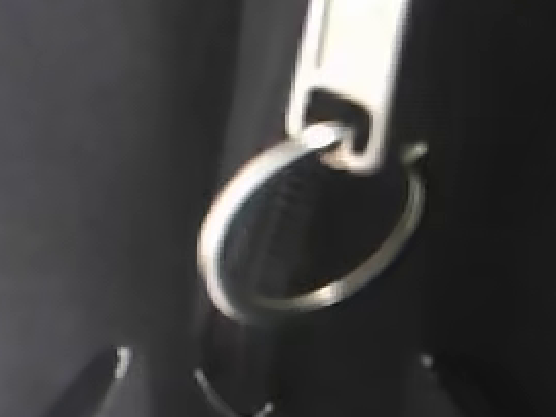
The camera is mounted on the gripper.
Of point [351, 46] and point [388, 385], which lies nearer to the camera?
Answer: Point [351, 46].
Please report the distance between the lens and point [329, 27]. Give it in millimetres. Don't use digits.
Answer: Ninety-one millimetres.
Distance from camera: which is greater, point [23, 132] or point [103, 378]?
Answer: Point [23, 132].
